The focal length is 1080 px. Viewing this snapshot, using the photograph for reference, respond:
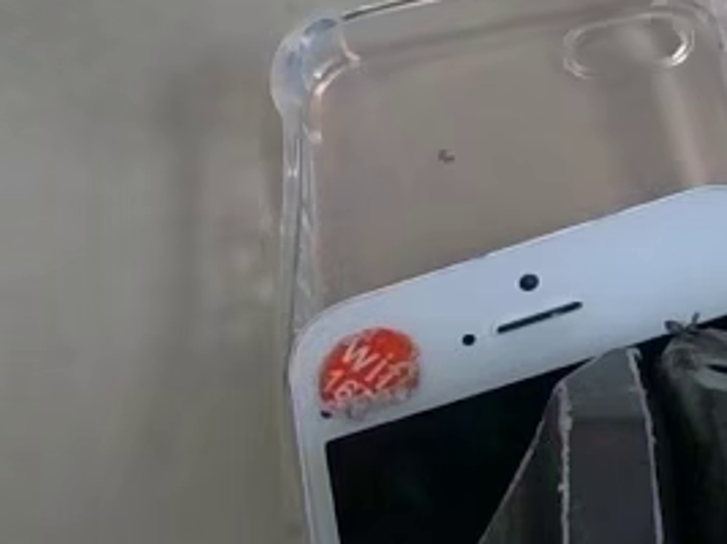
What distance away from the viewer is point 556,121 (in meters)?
0.136

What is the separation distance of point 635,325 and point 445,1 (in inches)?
2.45

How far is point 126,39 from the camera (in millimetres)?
160

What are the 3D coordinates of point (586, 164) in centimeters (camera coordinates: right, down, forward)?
(2.8, -1.3, 13.2)

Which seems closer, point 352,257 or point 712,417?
point 712,417

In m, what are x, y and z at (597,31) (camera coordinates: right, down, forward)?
(0.031, -0.032, 0.140)

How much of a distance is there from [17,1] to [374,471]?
3.90 inches

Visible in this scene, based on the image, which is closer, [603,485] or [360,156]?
[603,485]

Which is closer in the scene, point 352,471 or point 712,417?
point 712,417

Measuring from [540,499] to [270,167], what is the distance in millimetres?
85

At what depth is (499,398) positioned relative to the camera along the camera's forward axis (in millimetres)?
107

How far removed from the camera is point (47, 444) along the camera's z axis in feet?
0.431

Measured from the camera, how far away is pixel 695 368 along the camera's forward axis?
0.272 ft

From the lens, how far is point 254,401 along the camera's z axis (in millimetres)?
129

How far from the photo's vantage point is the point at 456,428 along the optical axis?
107mm

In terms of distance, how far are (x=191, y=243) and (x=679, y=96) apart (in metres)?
0.064

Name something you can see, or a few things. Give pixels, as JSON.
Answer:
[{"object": "white smartphone", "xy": [507, 458]}]

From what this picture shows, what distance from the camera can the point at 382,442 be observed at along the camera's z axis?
4.26 inches
